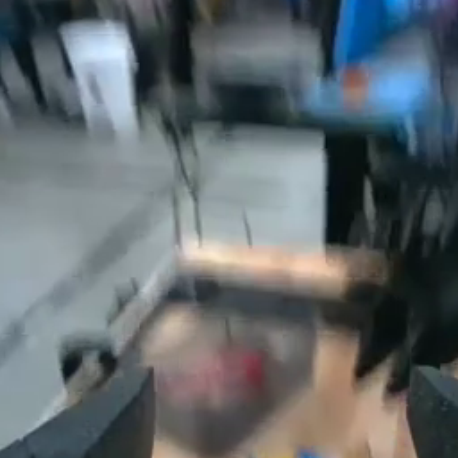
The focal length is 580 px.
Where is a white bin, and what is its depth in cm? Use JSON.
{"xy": [95, 40], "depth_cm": 430.8}
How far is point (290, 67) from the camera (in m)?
1.273
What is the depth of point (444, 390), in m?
0.092
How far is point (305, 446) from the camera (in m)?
0.590
